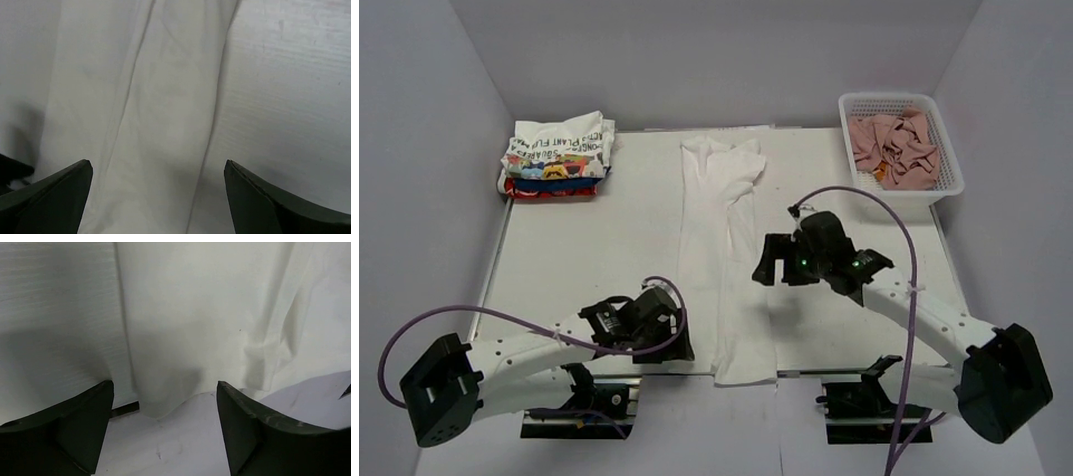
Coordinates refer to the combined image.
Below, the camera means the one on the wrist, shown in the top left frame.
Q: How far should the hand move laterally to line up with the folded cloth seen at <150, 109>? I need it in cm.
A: 1.3 centimeters to the left
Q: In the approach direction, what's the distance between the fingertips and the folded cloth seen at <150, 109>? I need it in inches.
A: 3.9 inches
